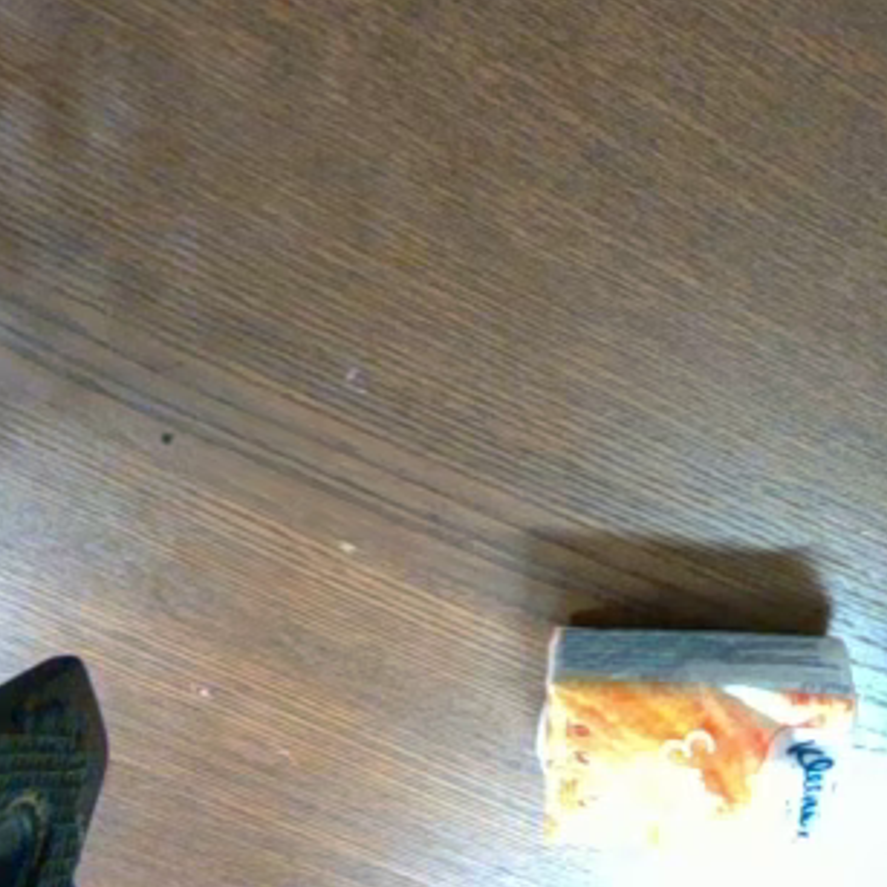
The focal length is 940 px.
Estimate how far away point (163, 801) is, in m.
0.27
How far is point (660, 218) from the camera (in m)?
0.21
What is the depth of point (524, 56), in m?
0.20
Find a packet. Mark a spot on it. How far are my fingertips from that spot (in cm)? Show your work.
Where the fingertips would meet: pixel (558, 704), depth ≈ 9.5 cm
Packet: pixel (697, 720), depth ≈ 21.9 cm
Forward = object depth - fingertip depth = 21.9 - 9.5 = 12.4 cm
Right of the fingertips ≈ 3.1 cm
Down from the fingertips ≈ 4.8 cm
Straight-line distance = √(forward² + right² + down²) = √(12.4² + 3.1² + 4.8²) = 13.7 cm
